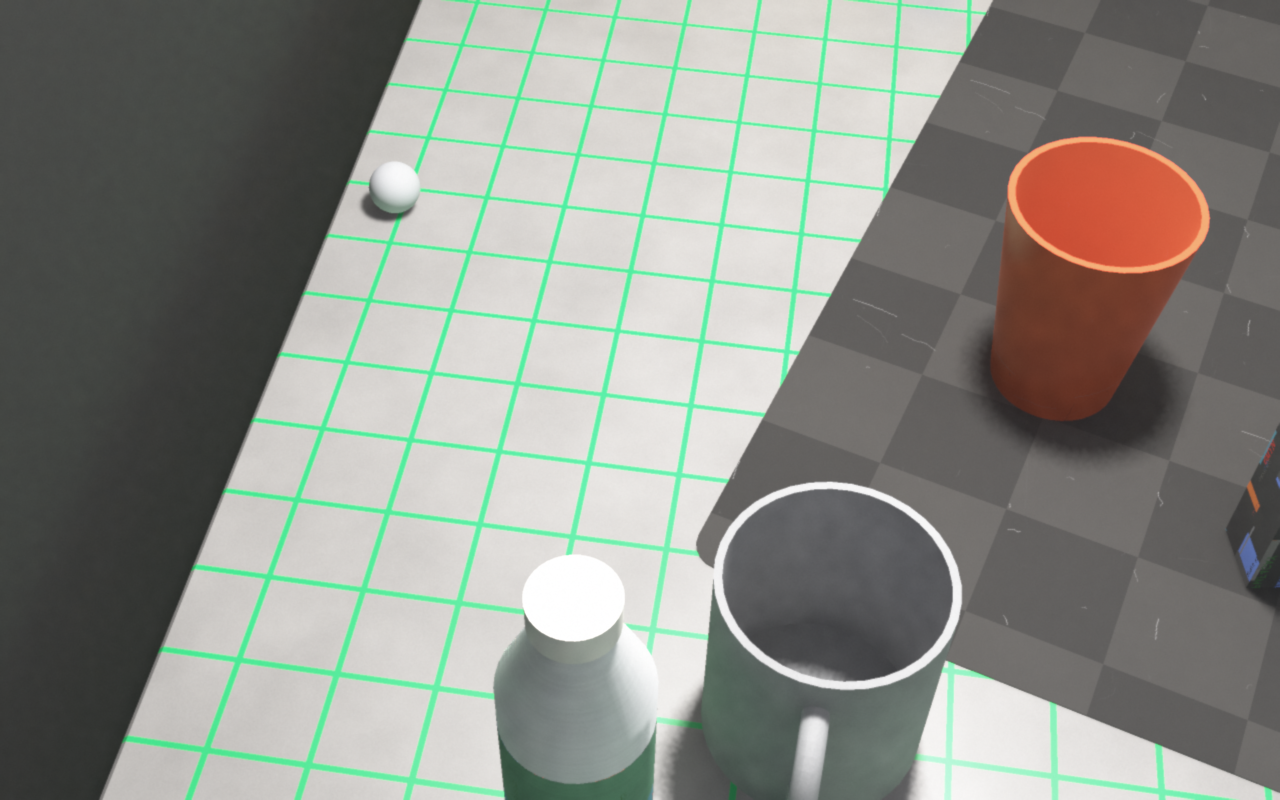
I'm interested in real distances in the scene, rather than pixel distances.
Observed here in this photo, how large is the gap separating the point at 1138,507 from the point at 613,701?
317 mm

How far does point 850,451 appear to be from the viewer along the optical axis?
72.0 cm

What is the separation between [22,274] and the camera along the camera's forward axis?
608mm

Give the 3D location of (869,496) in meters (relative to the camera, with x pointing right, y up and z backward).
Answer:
(0.084, -0.036, -0.585)

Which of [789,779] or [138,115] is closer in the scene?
[789,779]

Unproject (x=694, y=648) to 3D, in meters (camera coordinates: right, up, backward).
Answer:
(0.022, -0.102, -0.652)

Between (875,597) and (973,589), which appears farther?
(973,589)

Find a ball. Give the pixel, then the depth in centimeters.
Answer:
(394, 187), 79.7 centimeters

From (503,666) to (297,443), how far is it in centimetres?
25.1

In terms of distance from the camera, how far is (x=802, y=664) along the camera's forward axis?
0.644 metres

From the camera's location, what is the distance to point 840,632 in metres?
0.654

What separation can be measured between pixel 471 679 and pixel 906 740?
17.6 centimetres

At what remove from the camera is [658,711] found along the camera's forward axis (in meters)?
0.633

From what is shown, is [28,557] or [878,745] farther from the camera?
[28,557]

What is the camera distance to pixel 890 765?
58.9cm

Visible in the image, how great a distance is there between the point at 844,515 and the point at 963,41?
42.1 centimetres

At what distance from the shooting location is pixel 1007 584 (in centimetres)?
67.4

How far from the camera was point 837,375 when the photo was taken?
74.9 centimetres
